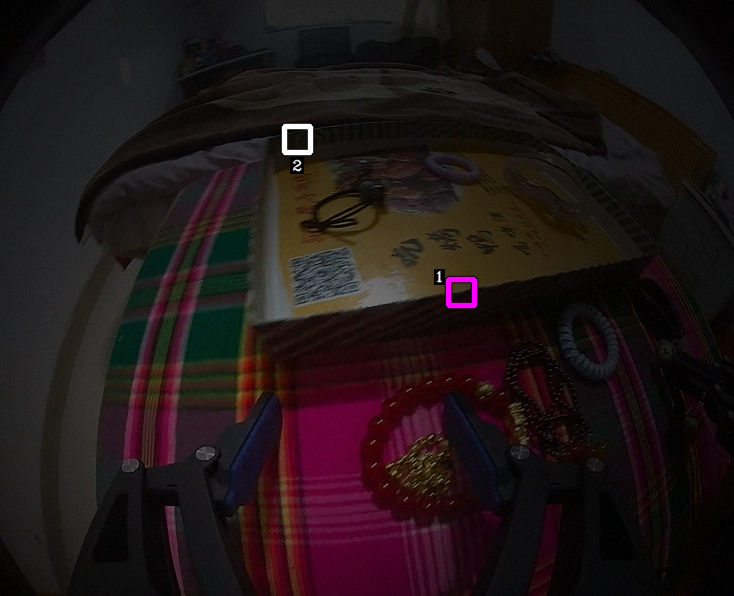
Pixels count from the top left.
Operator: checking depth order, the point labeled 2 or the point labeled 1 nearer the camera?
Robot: It's the point labeled 1.
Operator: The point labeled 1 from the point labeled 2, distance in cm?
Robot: Around 23.6 cm.
